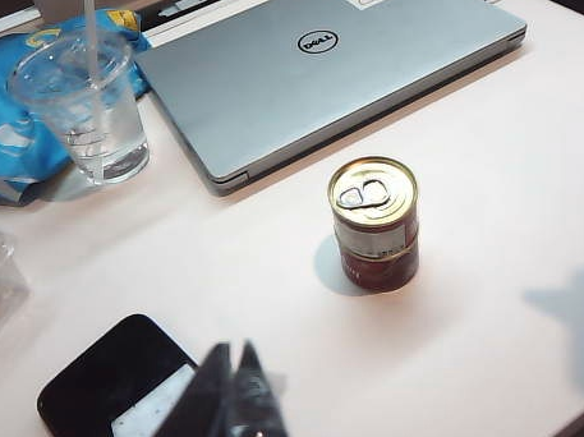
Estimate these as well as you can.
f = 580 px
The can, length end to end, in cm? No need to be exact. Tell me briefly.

I make the can about 9 centimetres.

